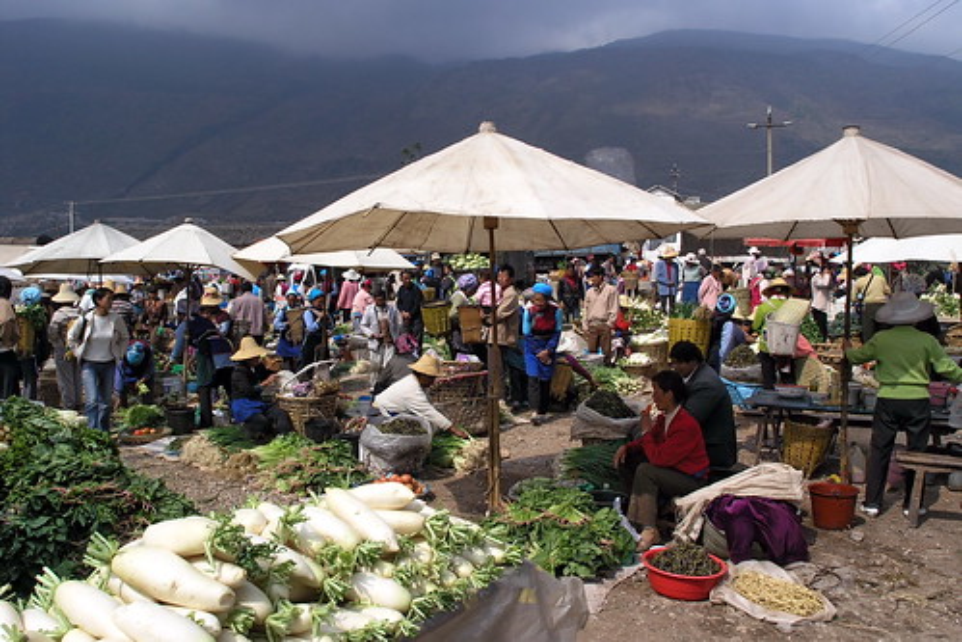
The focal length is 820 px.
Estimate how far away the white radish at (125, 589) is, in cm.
261.5
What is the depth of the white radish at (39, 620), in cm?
248.8
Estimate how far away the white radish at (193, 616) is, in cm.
244.1
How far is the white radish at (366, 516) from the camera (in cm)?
320.3
